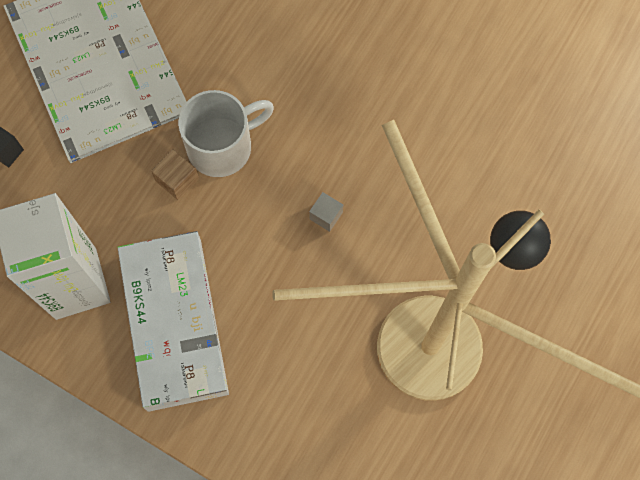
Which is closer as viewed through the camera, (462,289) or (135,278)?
(462,289)

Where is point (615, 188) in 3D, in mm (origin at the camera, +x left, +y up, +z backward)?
(-358, 62, -1206)

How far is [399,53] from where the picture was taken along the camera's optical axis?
1.259m

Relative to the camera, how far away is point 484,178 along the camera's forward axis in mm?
1209

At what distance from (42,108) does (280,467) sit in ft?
1.734

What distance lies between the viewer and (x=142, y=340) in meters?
1.108

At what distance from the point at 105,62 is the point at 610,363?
710mm

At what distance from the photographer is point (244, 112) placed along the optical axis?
115.0 centimetres

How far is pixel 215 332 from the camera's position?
3.648 feet

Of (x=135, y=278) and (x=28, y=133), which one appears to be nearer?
(x=135, y=278)

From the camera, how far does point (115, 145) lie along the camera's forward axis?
4.000 feet

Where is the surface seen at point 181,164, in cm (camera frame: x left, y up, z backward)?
(16.3, 8.9, -117.2)

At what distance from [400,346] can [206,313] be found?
0.732 ft

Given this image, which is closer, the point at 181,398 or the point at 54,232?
the point at 54,232

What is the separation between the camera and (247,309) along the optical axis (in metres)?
1.159

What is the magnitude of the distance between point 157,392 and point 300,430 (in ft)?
0.543

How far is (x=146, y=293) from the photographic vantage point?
112.4cm
